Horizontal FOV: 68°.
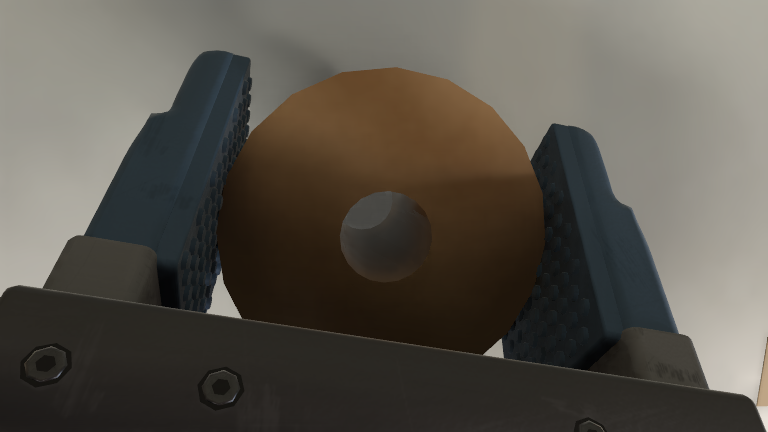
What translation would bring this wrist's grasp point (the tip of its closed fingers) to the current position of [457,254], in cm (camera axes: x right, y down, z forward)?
(1.4, 2.2, -1.9)

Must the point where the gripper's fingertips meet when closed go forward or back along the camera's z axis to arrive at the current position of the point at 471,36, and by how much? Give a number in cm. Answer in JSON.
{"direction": "forward", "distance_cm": 5.7}

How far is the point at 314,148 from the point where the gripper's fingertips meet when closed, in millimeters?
29

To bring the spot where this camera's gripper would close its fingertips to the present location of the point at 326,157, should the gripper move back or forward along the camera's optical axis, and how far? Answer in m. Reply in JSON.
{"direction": "back", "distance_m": 0.025}

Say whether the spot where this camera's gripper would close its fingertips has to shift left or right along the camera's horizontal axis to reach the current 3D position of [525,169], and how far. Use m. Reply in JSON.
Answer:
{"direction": "right", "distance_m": 0.027}

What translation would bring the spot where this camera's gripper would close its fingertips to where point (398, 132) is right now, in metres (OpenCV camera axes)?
(0.002, -0.002, -0.024)

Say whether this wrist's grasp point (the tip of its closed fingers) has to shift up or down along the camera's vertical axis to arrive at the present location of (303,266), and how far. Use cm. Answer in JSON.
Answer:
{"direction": "down", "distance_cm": 2.4}

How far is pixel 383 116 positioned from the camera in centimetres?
10.6

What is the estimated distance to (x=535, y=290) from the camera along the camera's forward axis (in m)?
0.11

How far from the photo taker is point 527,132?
0.19 meters

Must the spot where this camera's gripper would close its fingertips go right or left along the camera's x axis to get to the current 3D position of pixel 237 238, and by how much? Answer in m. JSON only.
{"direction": "left", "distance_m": 0.028}

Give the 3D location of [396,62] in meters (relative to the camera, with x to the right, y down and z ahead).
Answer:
(0.004, -0.050, 0.186)

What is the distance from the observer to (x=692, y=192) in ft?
0.67

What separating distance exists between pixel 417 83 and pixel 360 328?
48 mm

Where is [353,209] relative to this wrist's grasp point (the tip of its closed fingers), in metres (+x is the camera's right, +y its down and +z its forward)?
(-0.011, 0.012, 0.061)

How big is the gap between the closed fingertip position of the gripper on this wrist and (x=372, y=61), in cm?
6.6

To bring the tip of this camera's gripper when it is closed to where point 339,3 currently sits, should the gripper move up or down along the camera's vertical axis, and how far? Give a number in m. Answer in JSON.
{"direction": "up", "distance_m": 0.054}

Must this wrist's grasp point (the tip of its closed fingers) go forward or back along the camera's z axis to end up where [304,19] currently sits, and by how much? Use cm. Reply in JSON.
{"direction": "forward", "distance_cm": 5.0}

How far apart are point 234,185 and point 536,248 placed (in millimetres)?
60

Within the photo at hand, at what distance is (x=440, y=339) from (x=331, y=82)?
5.4cm
